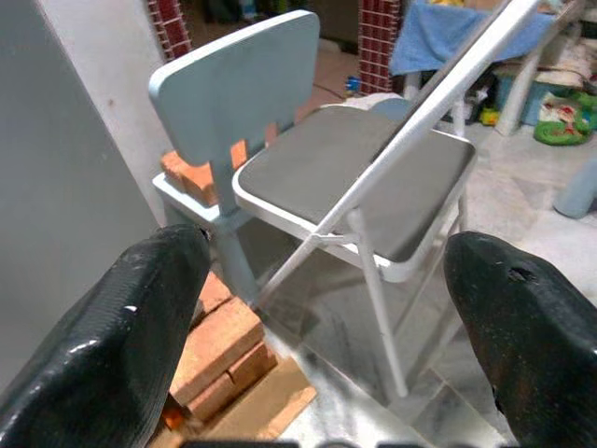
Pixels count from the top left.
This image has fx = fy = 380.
Point [453, 146] appears at a camera distance of 30.4 inches.
Of point [102, 133] and point [249, 399], the one farther from the camera is point [249, 399].
The distance of point [341, 315] from point [464, 174] is about 17.8 inches.
Point [478, 408] and point [249, 399] are 18.9 inches apart.
The distance from the camera to point [341, 315] is 37.5 inches.
Point [478, 408] lies at roughly 31.1 inches from the camera.
Straight-line distance, point [196, 195] to point [102, 133]: 15.8 inches.
